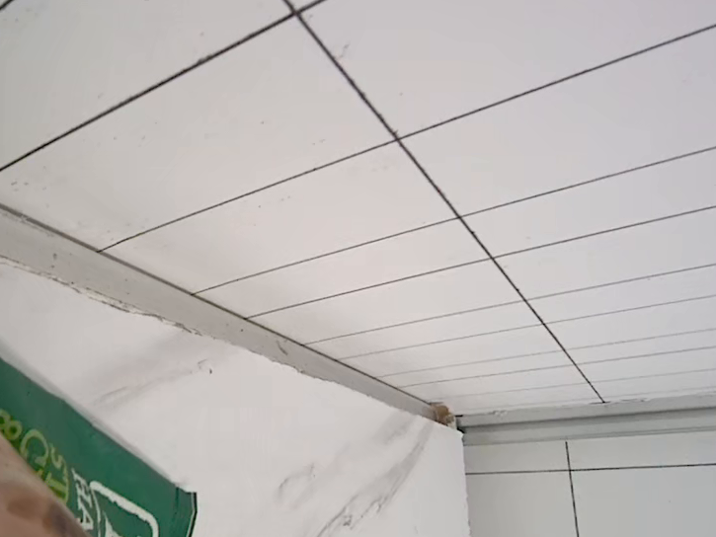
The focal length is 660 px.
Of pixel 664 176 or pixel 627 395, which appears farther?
pixel 627 395

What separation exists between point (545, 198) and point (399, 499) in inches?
13.44

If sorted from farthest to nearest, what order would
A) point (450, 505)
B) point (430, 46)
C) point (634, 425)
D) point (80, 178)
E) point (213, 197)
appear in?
point (634, 425)
point (450, 505)
point (213, 197)
point (80, 178)
point (430, 46)

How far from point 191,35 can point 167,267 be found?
0.147 meters

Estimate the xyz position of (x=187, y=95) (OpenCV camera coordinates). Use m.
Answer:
(-0.053, -0.050, 0.206)

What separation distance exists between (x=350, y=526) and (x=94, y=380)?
0.269 meters

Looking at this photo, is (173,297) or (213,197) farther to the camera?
(173,297)

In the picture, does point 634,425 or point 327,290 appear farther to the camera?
point 634,425

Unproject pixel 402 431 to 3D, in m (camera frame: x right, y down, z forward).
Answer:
(0.034, 0.136, 0.609)

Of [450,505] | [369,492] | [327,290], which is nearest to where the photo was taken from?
[327,290]

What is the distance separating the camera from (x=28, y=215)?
24.6 cm

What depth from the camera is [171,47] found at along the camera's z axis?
0.186m

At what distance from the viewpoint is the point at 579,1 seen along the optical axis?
0.203 metres

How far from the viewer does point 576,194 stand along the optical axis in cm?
31.0

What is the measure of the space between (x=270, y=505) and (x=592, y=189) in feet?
0.722

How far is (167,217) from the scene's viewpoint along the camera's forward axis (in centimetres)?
27.1

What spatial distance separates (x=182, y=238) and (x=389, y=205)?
0.089 meters

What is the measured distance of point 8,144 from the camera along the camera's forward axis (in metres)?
0.207

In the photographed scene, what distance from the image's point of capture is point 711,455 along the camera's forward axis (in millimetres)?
740

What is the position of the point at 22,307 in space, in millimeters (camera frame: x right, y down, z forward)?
(-128, 13, 234)

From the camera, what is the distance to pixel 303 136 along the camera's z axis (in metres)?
0.238

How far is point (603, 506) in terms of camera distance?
0.756 metres

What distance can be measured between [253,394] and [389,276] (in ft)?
0.325
